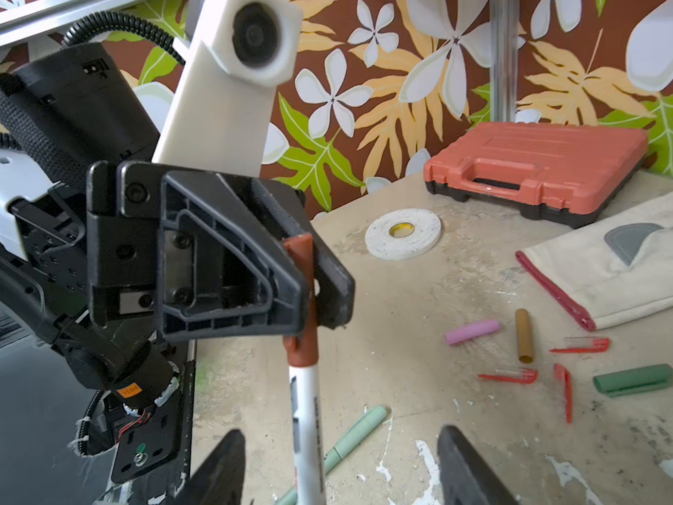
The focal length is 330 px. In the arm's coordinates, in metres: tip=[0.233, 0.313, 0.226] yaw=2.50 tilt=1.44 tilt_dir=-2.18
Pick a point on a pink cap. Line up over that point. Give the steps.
Pink cap: pixel (472, 333)
Spot straight below the gripper: below the image
Gap right in the image ≈ 0.096 m
Gap up in the image ≈ 0.200 m
Image right, in the arm's axes = (cos(yaw), sin(yaw)) = (cos(2.50), sin(2.50)) = (-0.801, 0.598)
Image up, in the arm's axes = (-sin(yaw), cos(yaw)) = (-0.598, -0.801)
Move = gap right · image right + gap up · image up = 0.096 · (-0.801, 0.598) + 0.200 · (-0.598, -0.801) = (-0.196, -0.103) m
New position = tip + move = (0.233, 0.313) + (-0.196, -0.103) = (0.037, 0.210) m
Length of the move = √((-0.196)² + (-0.103)²) = 0.221 m
Lined up before moving (within 0.02 m)? 0.221 ≥ 0.02, so no
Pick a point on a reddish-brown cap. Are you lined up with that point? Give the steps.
Reddish-brown cap: pixel (301, 355)
Spot straight below the gripper: below the image
Gap right in the image ≈ -0.008 m
Gap up in the image ≈ 0.021 m
Image right, in the arm's axes = (cos(yaw), sin(yaw)) = (cos(2.50), sin(2.50)) = (-0.801, 0.598)
Image up, in the arm's axes = (-sin(yaw), cos(yaw)) = (-0.598, -0.801)
Move = gap right · image right + gap up · image up = -0.008 · (-0.801, 0.598) + 0.021 · (-0.598, -0.801) = (-0.006, -0.022) m
New position = tip + move = (0.233, 0.313) + (-0.006, -0.022) = (0.227, 0.291) m
Length of the move = √((-0.006)² + (-0.022)²) = 0.023 m
Lined up (within 0.02 m)? 0.023 ≥ 0.02, so no
